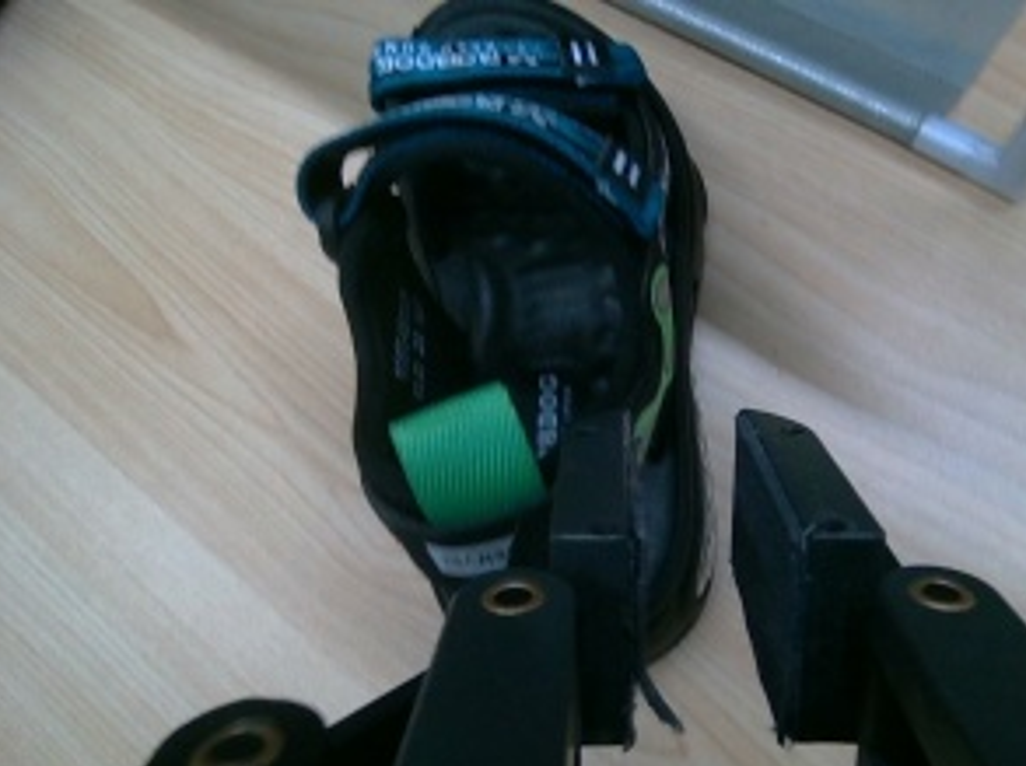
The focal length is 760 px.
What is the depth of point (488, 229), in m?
0.214
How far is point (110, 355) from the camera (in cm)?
23.6
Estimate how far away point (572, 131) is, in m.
0.151
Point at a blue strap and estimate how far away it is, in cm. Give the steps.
Position in the image: (418, 64)
Edges: (372, 73), (641, 67)
Span in the image = sqrt((641 - 372)^2 + (73 - 67)^2) = 269 px
Physical span: about 6.5 cm
Distance = focal length * physical span / span in the image = 760 * 6.5 / 269 = 18.4 cm
